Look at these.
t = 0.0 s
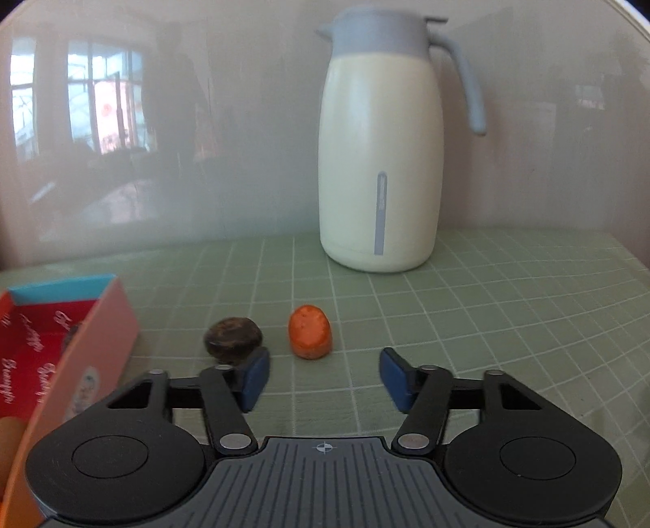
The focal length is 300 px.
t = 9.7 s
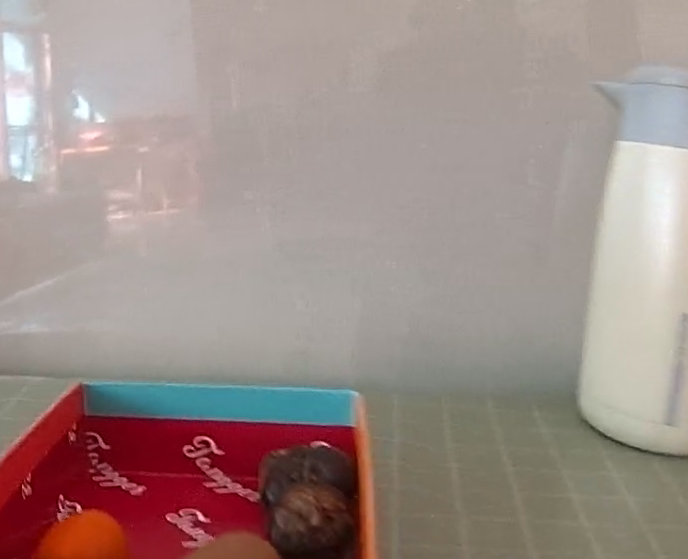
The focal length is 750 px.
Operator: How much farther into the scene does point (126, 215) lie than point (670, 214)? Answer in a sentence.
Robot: The difference in camera distance, point (126, 215) minus point (670, 214), is 15.7 cm.
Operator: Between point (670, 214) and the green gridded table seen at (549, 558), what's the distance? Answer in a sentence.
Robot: The actual distance between point (670, 214) and the green gridded table seen at (549, 558) is close to 24.3 cm.
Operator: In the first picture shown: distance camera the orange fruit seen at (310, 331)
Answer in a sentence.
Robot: In camera coordinates, the orange fruit seen at (310, 331) has a depth of 19.7 cm.
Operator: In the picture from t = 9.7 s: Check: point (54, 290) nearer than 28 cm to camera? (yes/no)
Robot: No
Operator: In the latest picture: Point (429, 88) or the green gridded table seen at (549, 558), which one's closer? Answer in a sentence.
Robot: Between the green gridded table seen at (549, 558) and point (429, 88), the lens is nearest to the green gridded table seen at (549, 558).
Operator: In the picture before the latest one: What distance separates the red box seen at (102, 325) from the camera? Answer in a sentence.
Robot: Looking through the camera, the red box seen at (102, 325) is about 16.5 cm away.
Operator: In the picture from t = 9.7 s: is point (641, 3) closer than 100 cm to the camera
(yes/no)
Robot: Yes
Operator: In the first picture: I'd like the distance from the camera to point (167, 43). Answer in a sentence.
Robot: Looking through the camera, point (167, 43) is about 25.8 cm away.
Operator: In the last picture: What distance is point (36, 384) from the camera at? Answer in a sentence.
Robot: In camera coordinates, point (36, 384) has a depth of 57.4 cm.
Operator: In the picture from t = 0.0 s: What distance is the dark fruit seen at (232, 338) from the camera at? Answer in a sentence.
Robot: The camera is separated from the dark fruit seen at (232, 338) by 18.3 cm.
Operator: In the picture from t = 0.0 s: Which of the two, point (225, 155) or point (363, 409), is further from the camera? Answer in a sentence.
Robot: Between point (225, 155) and point (363, 409), the object deeper in the scene is point (225, 155).
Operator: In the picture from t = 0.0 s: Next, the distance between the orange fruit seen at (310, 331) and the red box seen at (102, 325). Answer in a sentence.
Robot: The orange fruit seen at (310, 331) and the red box seen at (102, 325) sit about 14.6 cm from each other.
